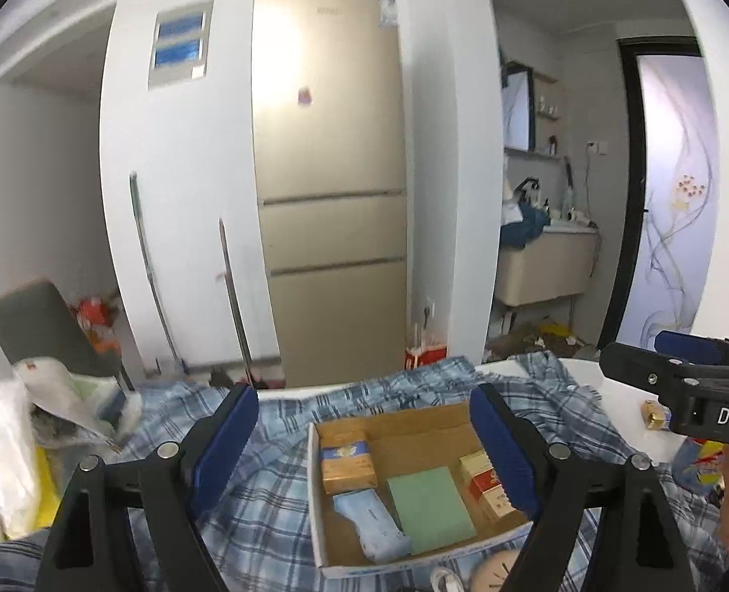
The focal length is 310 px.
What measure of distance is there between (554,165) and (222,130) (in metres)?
2.022

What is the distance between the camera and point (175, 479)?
6.1cm

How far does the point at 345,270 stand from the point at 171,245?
96.4cm

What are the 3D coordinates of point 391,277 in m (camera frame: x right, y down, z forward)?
(0.102, -0.069, 1.169)

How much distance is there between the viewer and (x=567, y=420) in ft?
1.026

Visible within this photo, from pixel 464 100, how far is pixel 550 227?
2.454ft

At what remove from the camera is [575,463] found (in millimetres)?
63

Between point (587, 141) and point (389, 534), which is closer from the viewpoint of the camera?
point (389, 534)

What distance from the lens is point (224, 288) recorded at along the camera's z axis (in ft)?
4.967

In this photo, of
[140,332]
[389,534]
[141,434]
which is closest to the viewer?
[389,534]

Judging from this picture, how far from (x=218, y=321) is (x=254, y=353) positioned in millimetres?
279

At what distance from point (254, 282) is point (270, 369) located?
0.496 m

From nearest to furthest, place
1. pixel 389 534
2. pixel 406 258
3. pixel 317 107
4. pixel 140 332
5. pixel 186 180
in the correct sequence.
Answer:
1. pixel 389 534
2. pixel 317 107
3. pixel 406 258
4. pixel 186 180
5. pixel 140 332

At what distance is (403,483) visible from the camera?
0.284 m

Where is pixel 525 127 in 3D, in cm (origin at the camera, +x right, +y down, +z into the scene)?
(103.5, -109.4, 160.0)

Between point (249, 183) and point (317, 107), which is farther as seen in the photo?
point (249, 183)

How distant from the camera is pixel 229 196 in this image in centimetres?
135.7

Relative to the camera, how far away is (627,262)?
1423mm

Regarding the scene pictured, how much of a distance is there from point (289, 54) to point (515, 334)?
6.740 ft

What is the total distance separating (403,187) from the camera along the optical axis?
1.054 m

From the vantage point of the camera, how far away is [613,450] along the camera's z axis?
24.1 centimetres

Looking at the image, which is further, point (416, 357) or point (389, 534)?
point (416, 357)

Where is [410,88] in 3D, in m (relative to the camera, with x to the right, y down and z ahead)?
(0.247, -1.112, 1.385)
